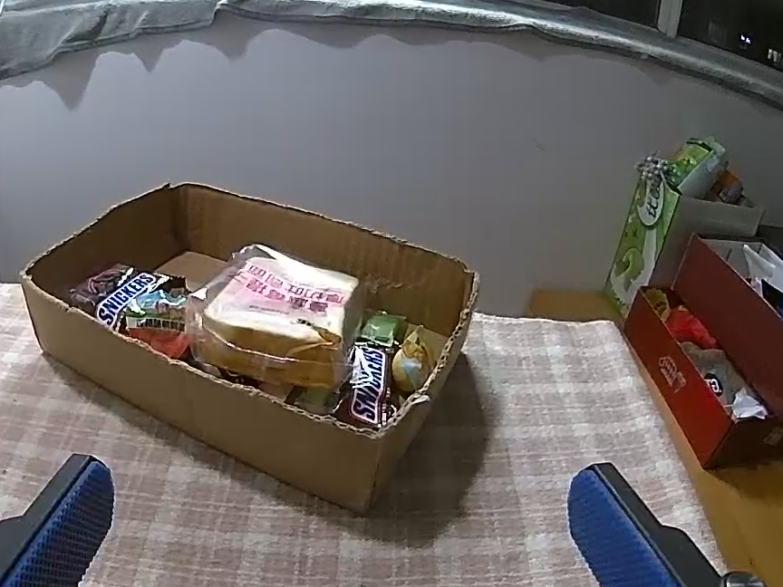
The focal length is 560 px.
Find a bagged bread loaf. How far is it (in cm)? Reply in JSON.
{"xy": [275, 319], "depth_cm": 30.1}
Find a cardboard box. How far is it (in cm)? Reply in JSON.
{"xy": [189, 229], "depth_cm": 44.7}
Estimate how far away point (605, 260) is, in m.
0.881
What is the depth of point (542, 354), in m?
0.380
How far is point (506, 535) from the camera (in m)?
0.259
